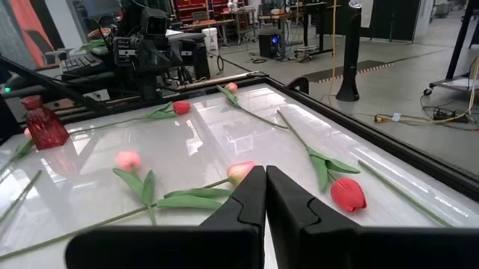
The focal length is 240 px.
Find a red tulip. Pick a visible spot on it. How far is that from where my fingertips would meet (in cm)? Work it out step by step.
Where the fingertips would meet: pixel (265, 177), depth ≈ 10.9 cm
Red tulip: pixel (346, 190), depth ≈ 29.2 cm
Ahead = object depth - fingertip depth = 29.2 - 10.9 = 18.3 cm
Right of the fingertips ≈ 11.6 cm
Down from the fingertips ≈ 4.8 cm
Straight-line distance = √(ahead² + right² + down²) = √(18.3² + 11.6² + 4.8²) = 22.2 cm
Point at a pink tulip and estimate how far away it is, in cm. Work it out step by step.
Pixel: (238, 170)
Edges: (230, 181), (246, 161)
Size in pixels = √((246 - 230)² + (181 - 161)²) = 26 px
Actual size ≈ 3.6 cm
Distance = focal length × actual size / size in pixels = 240 × 3.6 / 26 = 33.2 cm
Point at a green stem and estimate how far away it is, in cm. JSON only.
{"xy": [431, 214], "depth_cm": 26.9}
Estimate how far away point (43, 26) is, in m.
3.85
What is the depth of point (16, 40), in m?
3.43
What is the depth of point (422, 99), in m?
2.69
